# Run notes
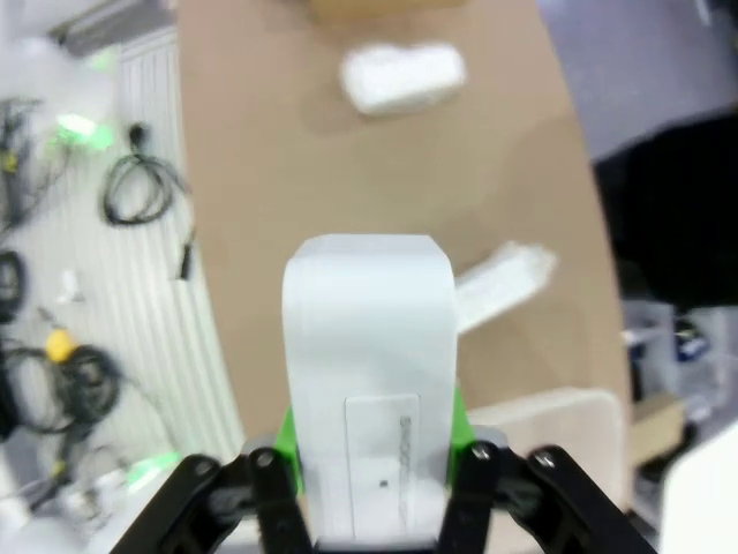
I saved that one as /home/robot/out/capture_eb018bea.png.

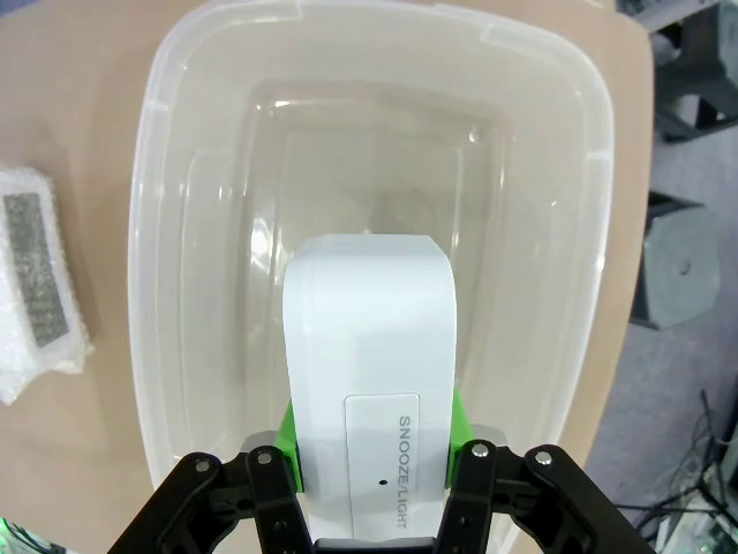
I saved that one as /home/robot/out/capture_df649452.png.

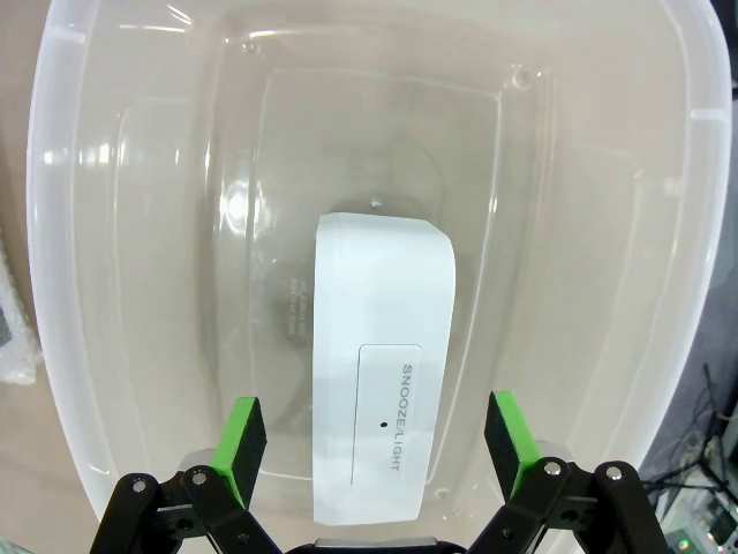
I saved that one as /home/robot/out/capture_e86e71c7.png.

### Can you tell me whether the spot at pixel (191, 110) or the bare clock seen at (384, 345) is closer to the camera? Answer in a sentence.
The bare clock seen at (384, 345) is closer to the camera.

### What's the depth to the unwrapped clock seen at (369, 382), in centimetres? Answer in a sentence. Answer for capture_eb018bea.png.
It's about 11.7 cm away.

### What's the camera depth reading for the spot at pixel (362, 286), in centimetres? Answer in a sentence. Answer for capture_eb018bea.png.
The spot at pixel (362, 286) sits about 11.2 cm away.

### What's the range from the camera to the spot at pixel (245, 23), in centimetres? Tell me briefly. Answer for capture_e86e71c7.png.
Roughly 16.8 cm from the viewpoint.

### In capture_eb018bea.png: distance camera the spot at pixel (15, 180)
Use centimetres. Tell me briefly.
66.0 cm from the camera.

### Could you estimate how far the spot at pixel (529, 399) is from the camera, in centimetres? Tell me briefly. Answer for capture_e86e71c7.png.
Depth: 23.0 cm.

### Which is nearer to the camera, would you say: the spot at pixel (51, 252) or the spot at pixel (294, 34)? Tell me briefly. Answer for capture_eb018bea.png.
The spot at pixel (294, 34), I think.

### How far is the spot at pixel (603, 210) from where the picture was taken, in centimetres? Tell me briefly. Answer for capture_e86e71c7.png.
16.3 cm.

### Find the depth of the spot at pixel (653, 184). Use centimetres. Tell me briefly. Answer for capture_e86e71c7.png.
Depth: 12.7 cm.

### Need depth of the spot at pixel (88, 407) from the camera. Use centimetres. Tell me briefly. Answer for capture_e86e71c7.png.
About 12.2 cm from the camera.

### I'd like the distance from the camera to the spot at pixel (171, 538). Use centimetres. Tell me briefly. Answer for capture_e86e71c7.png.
Roughly 9.6 cm.

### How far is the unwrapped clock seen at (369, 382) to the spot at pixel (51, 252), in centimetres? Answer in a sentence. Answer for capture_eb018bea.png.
I get 87.4 cm.

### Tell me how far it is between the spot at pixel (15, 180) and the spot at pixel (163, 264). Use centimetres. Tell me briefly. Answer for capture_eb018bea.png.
Somewhere around 44.4 cm.

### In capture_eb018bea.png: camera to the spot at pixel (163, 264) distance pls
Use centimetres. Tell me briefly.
Estimated at 69.5 cm.

